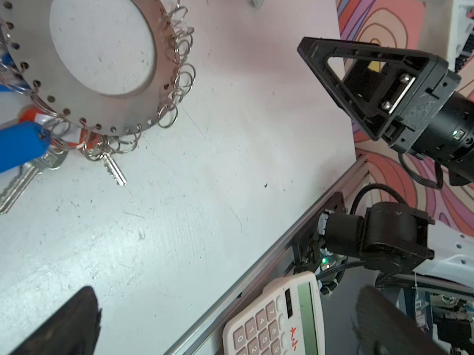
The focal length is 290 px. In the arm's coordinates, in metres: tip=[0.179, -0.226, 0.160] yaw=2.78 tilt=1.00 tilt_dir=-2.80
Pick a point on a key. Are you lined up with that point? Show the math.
Key: pixel (53, 159)
Going straight down, the gripper lands at: (57, 241)
Gap right in the picture ≈ -0.005 m
Gap up in the picture ≈ 0.050 m
Picture right, in the arm's axes = (cos(yaw), sin(yaw)) = (cos(2.78), sin(2.78)) = (-0.935, 0.354)
Picture up, in the arm's axes = (-sin(yaw), cos(yaw)) = (-0.354, -0.935)
Move = gap right * picture right + gap up * picture up = -0.005 * (-0.935, 0.354) + 0.050 * (-0.354, -0.935) = (-0.013, -0.049) m
Goal = tip + move = (0.179, -0.226) + (-0.013, -0.049) = (0.166, -0.275) m
Distance to move = sqrt((-0.013)^2 + (-0.049)^2) = 0.051 m
Lined up (within 0.02 m)? 0.051 >= 0.02, so no
